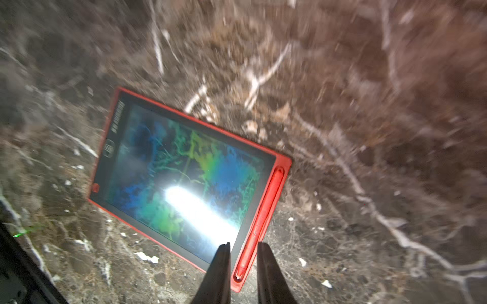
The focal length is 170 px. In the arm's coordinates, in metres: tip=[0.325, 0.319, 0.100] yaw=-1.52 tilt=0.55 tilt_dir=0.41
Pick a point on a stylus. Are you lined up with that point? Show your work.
Stylus: at (263, 213)
Where the gripper would land: (258, 214)
Gap right in the picture ≈ 0.005 m
Gap up in the picture ≈ 0.001 m
Picture right, in the arm's axes = (cos(yaw), sin(yaw)) = (cos(-1.52), sin(-1.52)) = (0.051, -0.999)
Picture up, in the arm's axes = (-sin(yaw), cos(yaw)) = (0.999, 0.051)
Move = gap right * picture right + gap up * picture up = 0.005 * (0.051, -0.999) + 0.001 * (0.999, 0.051) = (0.001, -0.005) m
Goal = tip + move = (0.325, 0.319) + (0.001, -0.005) = (0.326, 0.314) m
Distance to move = sqrt(0.001^2 + (-0.005)^2) = 0.005 m
Lined up (within 0.02 m)? 0.005 < 0.02, so yes
